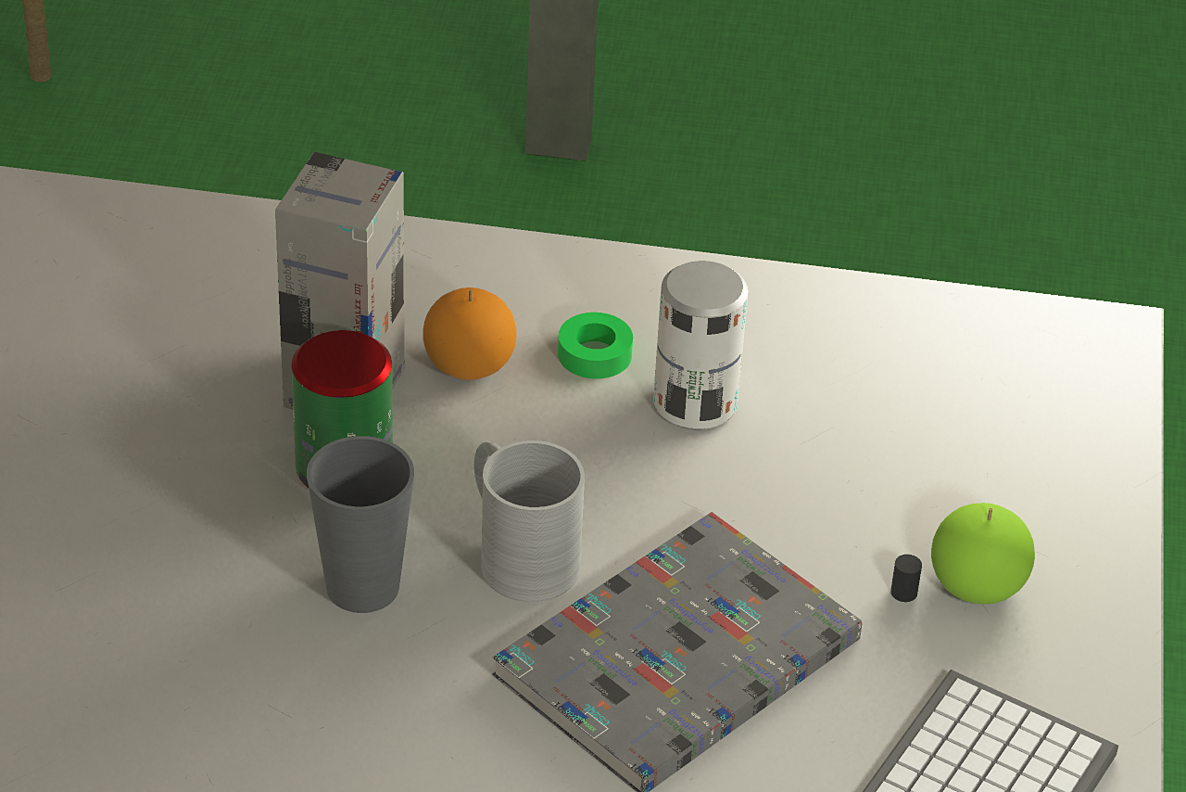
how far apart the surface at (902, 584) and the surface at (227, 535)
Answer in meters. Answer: 0.50
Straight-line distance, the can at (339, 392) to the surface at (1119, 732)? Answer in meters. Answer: 0.61
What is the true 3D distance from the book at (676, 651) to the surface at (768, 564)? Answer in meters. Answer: 0.11
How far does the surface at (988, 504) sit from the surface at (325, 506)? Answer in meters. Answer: 0.48
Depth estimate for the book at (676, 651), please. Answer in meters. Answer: 2.06
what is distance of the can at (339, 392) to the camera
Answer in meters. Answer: 2.12
